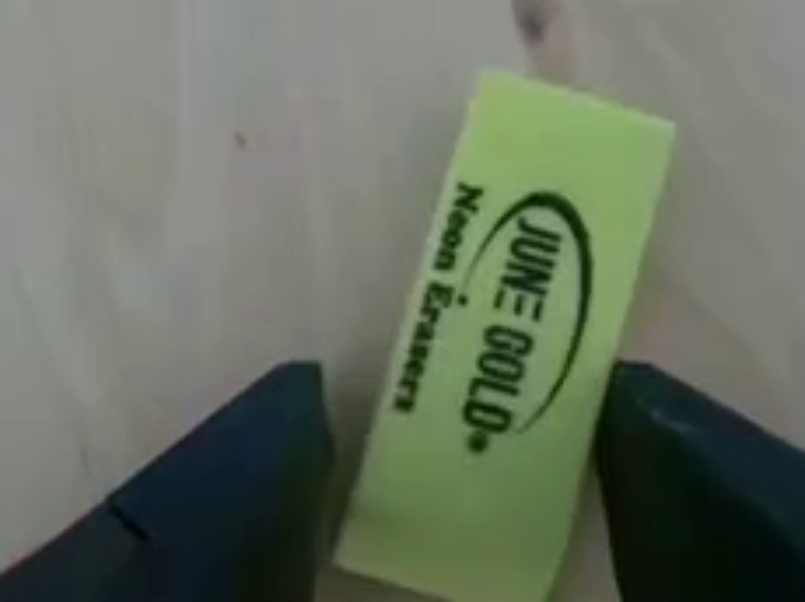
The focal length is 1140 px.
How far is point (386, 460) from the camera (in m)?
0.102
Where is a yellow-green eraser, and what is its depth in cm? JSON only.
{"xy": [505, 351], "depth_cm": 10.4}
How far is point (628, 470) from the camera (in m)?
0.095
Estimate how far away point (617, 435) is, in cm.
9.9
